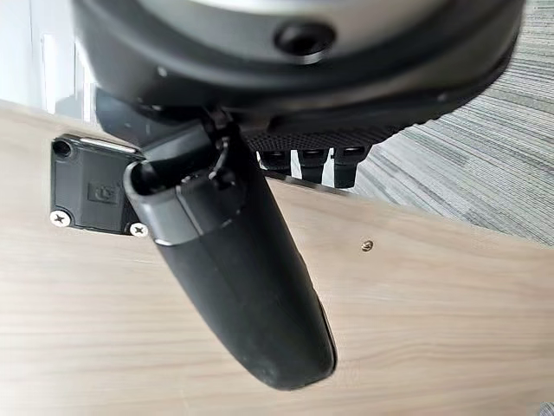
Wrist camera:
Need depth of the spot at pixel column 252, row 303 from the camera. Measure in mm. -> I'd say 64 mm.
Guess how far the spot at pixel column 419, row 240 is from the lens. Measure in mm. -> I'd say 197 mm.
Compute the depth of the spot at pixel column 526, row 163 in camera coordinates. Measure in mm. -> Depth: 633 mm.
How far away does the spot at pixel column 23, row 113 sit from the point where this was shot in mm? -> Looks like 118 mm.
